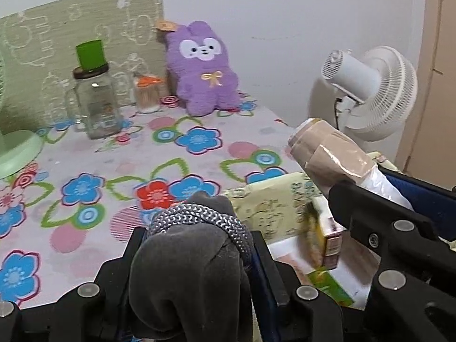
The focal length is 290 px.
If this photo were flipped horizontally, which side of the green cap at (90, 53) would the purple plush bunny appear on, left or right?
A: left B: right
A

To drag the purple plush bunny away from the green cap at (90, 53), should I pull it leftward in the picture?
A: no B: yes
A

